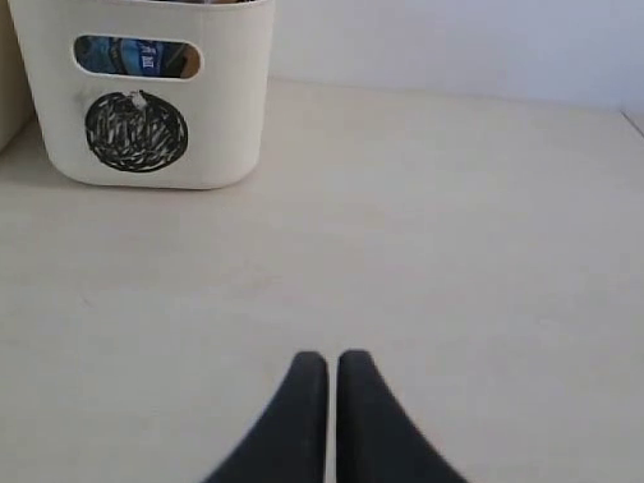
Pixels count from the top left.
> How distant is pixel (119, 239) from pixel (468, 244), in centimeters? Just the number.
24.6
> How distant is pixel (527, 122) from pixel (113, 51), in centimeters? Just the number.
41.2
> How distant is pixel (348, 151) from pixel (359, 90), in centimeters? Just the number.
14.2
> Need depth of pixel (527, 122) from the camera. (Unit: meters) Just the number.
0.648
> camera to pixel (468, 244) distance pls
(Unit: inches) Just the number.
18.2
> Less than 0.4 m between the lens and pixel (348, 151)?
No
